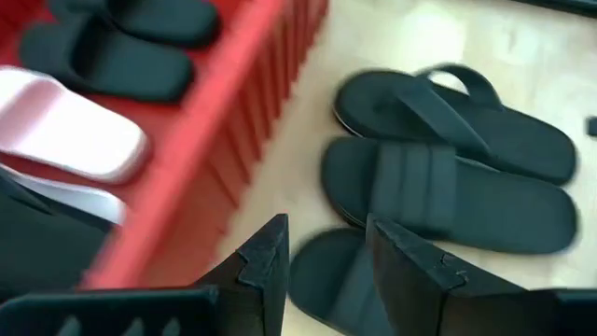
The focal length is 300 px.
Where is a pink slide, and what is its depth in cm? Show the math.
Pixel: (61, 131)
Opposite edges: (56, 166), (78, 94)
Size in the image = √((78 − 56)² + (166 − 94)²) = 75 px
Actual size ≈ 8.9 cm
Distance from the camera = focal length × actual size ÷ size in the image = 300 × 8.9 ÷ 75 = 35.6 cm
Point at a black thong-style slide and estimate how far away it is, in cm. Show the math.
Pixel: (103, 62)
Opposite edges: (28, 30), (184, 92)
Size in the image = √((184 − 28)² + (92 − 30)²) = 168 px
Actual size ≈ 22.0 cm
Distance from the camera = focal length × actual size ÷ size in the image = 300 × 22.0 ÷ 168 = 39.3 cm
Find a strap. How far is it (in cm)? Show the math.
Pixel: (413, 191)
Opposite edges: (374, 181), (454, 193)
Size in the image = √((454 − 374)² + (193 − 181)²) = 81 px
Actual size ≈ 7.4 cm
Distance from the camera = focal length × actual size ÷ size in the image = 300 × 7.4 ÷ 81 = 27.4 cm
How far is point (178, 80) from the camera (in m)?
0.367
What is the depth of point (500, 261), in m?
0.313
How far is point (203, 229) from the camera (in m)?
0.237
